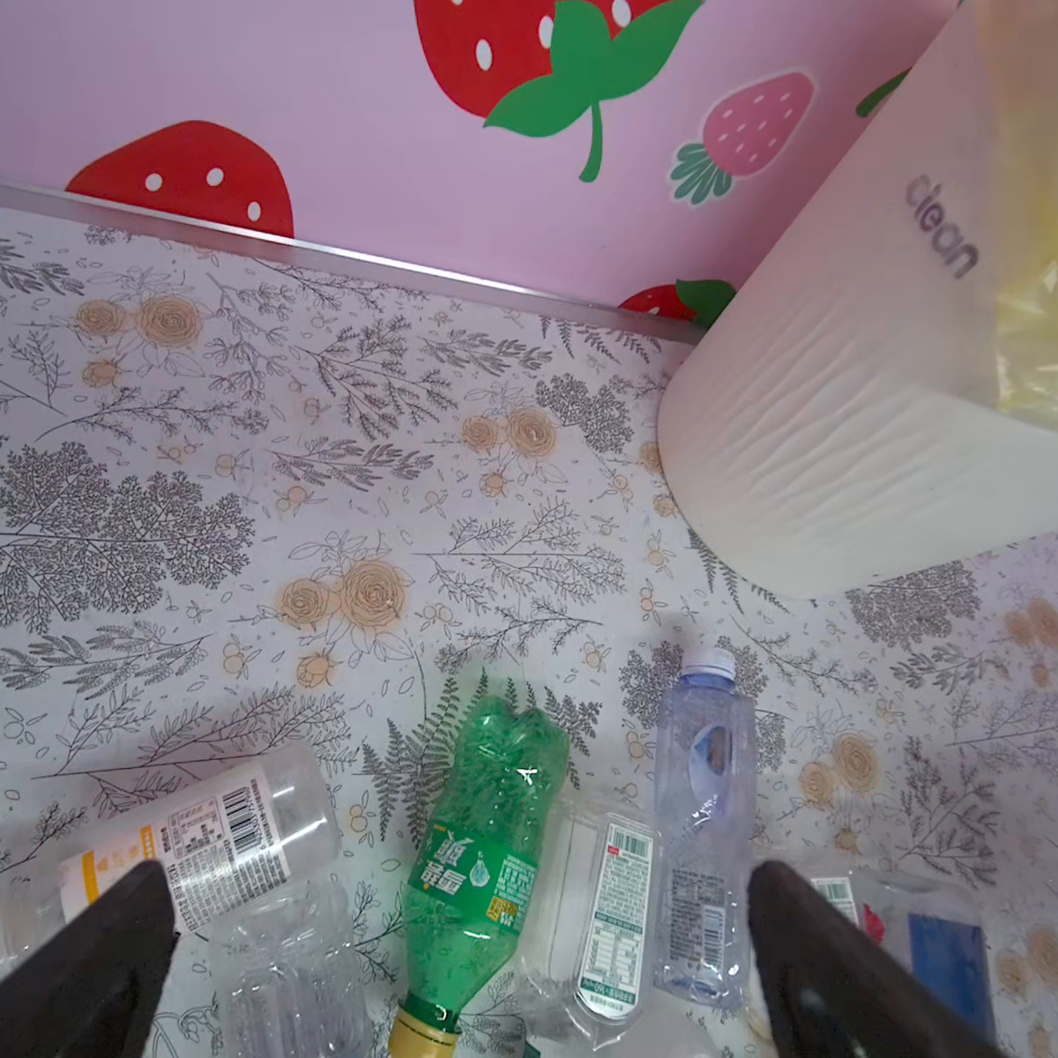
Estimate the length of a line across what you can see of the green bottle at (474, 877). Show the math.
Actual size ≈ 5.7 cm
Endpoints: (417, 861), (531, 894)
Size in pixels = √((531 - 417)² + (894 - 861)²) = 119 px
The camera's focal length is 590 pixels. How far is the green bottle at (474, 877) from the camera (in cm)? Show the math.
Distance = focal length × actual size / size in pixels = 590 × 5.7 / 119 = 28.3 cm
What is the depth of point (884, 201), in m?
0.282
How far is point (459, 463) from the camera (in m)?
0.423
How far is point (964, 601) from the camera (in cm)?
51.8
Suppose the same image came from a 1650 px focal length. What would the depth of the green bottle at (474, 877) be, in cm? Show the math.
Distance = focal length × actual size / size in pixels = 1650 × 5.7 / 119 = 79.0 cm
